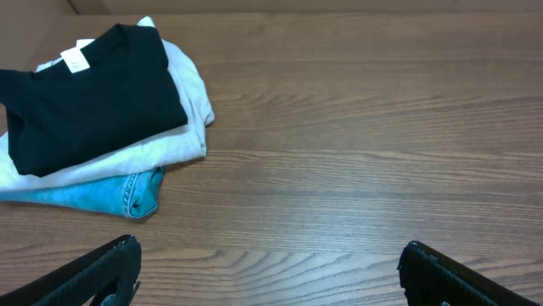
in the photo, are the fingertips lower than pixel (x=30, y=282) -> no
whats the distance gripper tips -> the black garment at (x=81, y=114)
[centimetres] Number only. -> 38.7
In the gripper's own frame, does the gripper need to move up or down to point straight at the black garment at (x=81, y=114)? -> down
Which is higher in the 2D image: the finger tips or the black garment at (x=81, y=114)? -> the black garment at (x=81, y=114)
